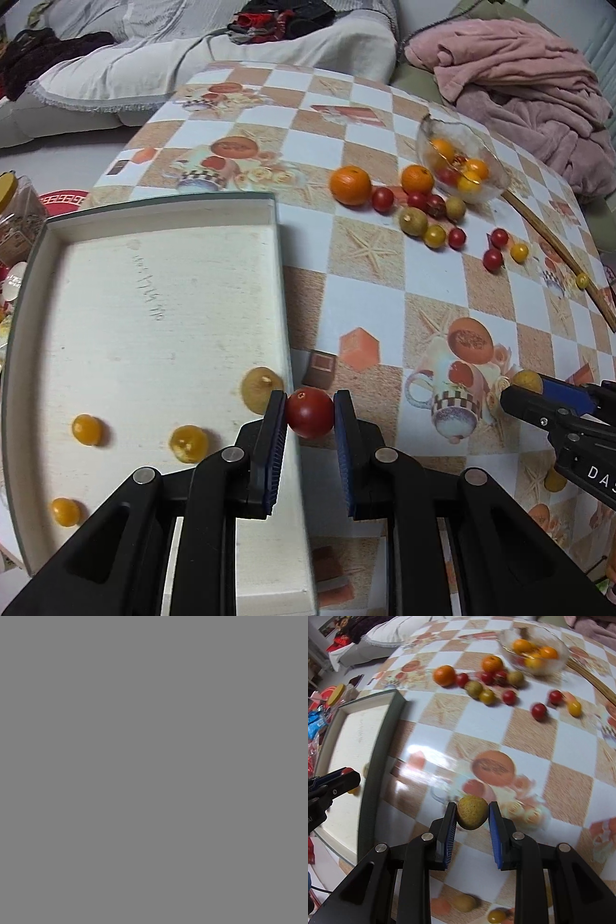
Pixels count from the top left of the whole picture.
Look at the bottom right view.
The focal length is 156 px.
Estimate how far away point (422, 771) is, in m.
0.198
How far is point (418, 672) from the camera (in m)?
0.265
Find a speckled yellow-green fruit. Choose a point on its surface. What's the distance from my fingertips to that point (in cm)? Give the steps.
Where the fingertips would meet: at (473, 810), depth ≈ 12.9 cm
Speckled yellow-green fruit: at (471, 815), depth ≈ 10.5 cm
Forward = object depth − fingertip depth = 10.5 − 12.9 = -2.4 cm
Right of the fingertips ≈ -0.1 cm
Down from the fingertips ≈ -0.4 cm
Straight-line distance = √(forward² + right² + down²) = √((-2.4)² + (-0.1)² + (-0.4)²) = 2.4 cm
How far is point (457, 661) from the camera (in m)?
0.252
